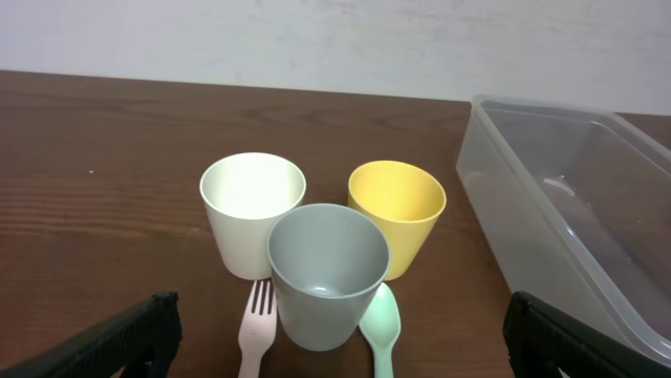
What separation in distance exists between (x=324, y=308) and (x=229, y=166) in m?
0.137

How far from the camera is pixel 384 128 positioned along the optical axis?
52.3 cm

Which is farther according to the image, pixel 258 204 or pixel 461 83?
pixel 461 83

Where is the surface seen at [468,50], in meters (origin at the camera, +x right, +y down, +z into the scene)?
(0.221, -0.238, 0.579)

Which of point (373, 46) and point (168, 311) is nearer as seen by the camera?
point (168, 311)

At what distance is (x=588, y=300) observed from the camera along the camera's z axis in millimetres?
209

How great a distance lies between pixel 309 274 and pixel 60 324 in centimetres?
17.6

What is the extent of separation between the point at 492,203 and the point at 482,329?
0.416ft

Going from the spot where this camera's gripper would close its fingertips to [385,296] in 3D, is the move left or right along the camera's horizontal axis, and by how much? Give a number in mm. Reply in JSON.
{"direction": "right", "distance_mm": 38}

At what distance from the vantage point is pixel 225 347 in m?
0.237

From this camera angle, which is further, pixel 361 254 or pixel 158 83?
pixel 158 83

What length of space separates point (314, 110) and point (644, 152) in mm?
415

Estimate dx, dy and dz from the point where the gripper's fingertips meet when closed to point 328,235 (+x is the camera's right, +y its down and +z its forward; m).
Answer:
(-0.006, 0.000, 0.155)

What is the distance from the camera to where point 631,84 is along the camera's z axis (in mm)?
651

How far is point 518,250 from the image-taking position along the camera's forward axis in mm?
295

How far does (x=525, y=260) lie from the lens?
0.931 feet

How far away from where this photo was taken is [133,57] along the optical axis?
532mm

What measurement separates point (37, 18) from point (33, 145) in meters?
0.234

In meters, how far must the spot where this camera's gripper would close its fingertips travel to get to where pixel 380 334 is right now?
0.173

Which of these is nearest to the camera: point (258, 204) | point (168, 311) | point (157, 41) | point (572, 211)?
point (168, 311)

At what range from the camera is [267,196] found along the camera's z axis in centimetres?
29.5

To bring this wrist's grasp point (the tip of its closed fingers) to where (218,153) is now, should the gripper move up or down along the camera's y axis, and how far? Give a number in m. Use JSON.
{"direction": "up", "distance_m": 0.078}

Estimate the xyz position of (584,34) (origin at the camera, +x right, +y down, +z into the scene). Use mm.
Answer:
(423, -268, 579)

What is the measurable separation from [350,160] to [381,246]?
0.234 metres

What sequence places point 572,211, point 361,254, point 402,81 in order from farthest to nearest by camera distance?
point 402,81, point 572,211, point 361,254

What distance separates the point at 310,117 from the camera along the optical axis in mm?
521

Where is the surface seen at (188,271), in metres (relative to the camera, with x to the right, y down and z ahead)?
(-0.125, 0.067, 0.281)
